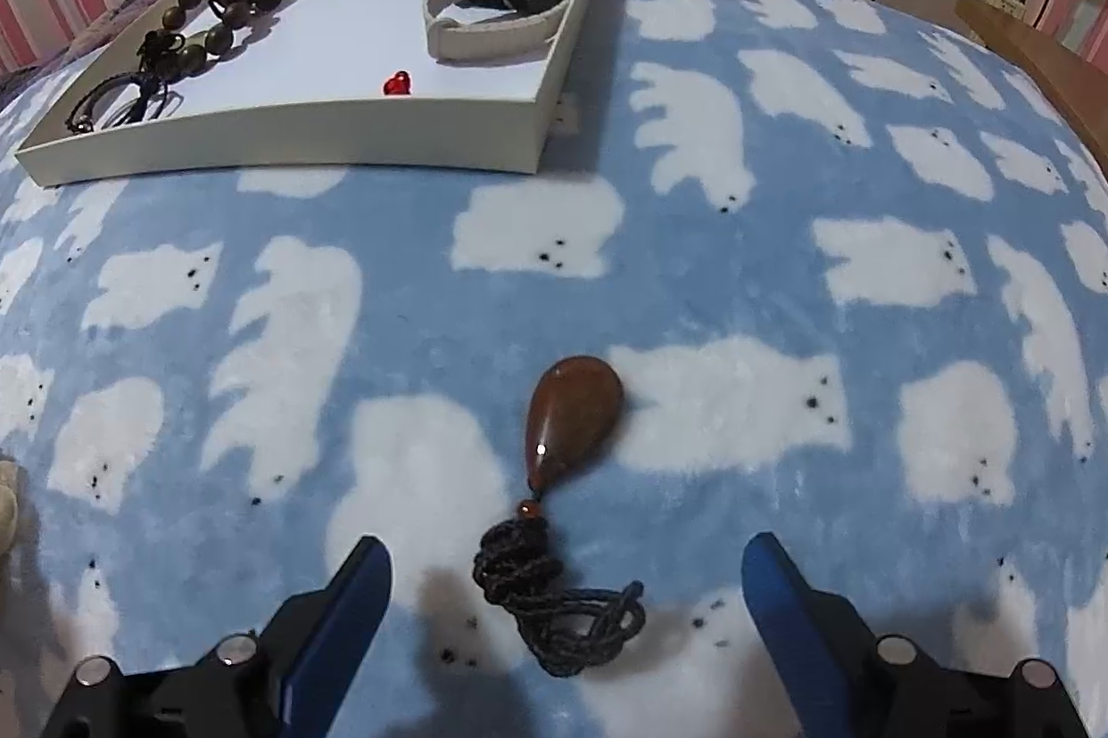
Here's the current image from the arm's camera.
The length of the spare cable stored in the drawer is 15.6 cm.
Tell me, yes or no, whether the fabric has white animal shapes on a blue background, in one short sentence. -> Yes, the fabric is blue with white animal shapes.
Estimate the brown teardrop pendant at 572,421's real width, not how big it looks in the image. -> 0.9 inches
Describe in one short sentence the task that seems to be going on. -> The gripper seems to be about to pick up a pendant on a cord.
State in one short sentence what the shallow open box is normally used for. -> It is normally used for holding or storing small items.
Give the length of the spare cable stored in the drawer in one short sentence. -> The spare cable stored in the drawer is 15.6 cm long.
